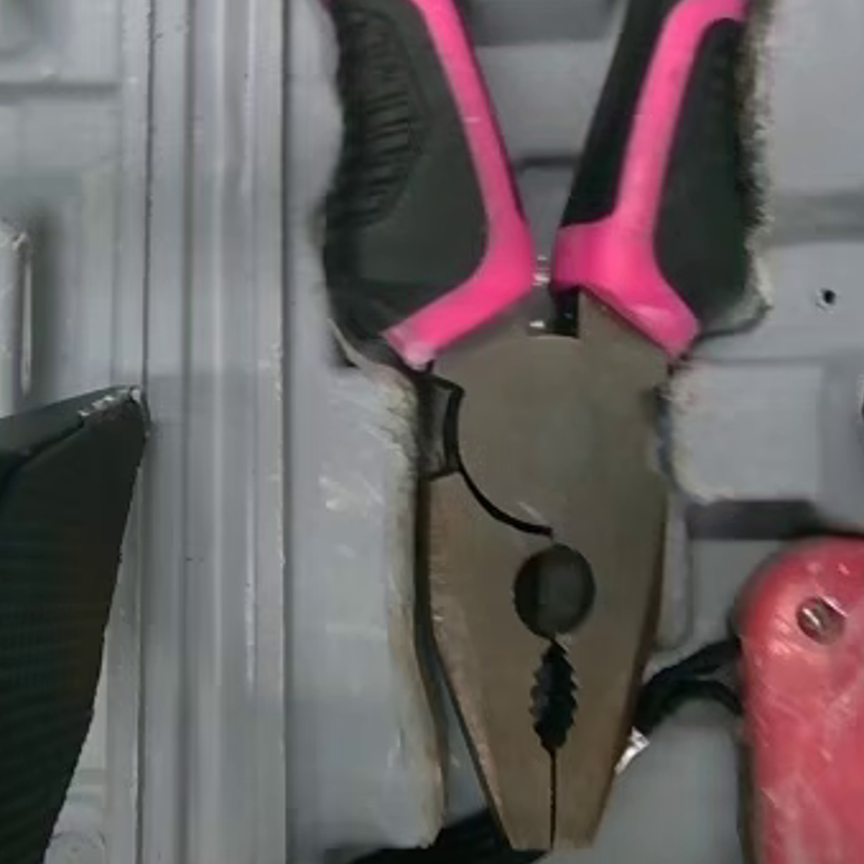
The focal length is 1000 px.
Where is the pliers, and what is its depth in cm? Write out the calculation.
Pixel: (541, 470)
Edges: (327, 277), (750, 277)
Size in pixels = 750 - 327 = 423 px
Actual size: about 4.6 cm
Distance from the camera = focal length * actual size / size in pixels = 1000 * 4.6 / 423 = 10.9 cm
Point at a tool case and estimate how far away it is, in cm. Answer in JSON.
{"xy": [3, 82], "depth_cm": 12.5}
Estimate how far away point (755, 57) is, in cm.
11.3
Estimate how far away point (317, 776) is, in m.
0.111
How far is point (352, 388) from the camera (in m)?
0.117
